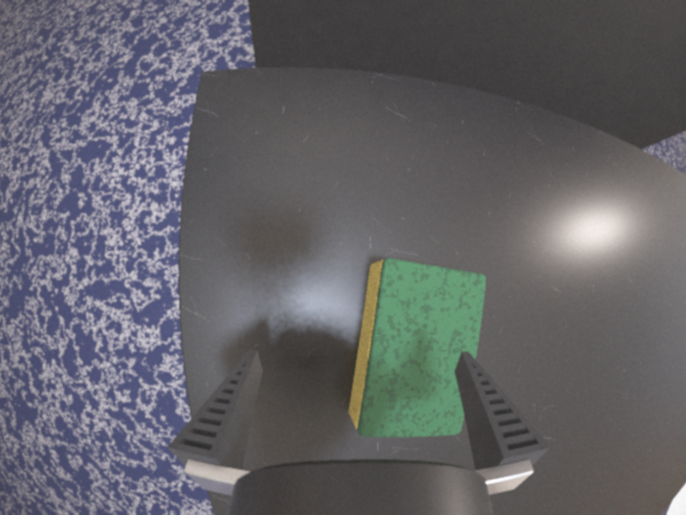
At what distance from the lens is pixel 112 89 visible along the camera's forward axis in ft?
3.287

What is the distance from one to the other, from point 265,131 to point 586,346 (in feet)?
1.191

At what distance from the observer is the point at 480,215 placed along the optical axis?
0.764ft

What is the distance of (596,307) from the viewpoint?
24.7 centimetres

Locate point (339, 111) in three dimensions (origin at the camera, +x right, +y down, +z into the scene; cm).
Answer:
(-0.4, -11.5, 22.4)

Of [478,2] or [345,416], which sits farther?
[478,2]

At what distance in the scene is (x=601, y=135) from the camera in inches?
10.99

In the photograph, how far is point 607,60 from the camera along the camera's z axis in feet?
1.355

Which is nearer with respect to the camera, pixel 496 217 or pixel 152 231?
pixel 496 217

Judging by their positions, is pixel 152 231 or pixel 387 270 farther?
pixel 152 231

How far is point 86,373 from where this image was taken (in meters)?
0.879

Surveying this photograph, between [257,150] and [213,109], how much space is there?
2.14 inches

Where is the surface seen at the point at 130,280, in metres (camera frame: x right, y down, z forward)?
(-0.789, 0.085, 0.956)

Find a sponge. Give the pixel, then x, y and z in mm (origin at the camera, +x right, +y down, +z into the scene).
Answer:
(414, 349), at (42, 55, 175)

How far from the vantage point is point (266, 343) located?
0.199 metres

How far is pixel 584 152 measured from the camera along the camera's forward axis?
267 mm

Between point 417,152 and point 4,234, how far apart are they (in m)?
1.816

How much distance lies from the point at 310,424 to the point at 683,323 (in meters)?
0.618
